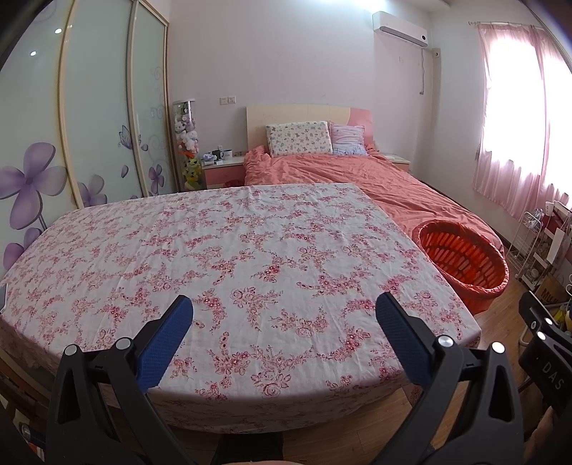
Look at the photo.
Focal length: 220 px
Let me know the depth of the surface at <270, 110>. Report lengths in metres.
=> 2.108
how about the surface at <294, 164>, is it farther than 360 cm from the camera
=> no
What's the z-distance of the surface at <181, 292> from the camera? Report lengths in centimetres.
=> 29.1
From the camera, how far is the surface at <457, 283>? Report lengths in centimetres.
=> 30.0
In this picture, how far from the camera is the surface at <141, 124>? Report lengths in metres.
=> 1.379
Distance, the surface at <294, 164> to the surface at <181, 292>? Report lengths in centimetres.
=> 173.4
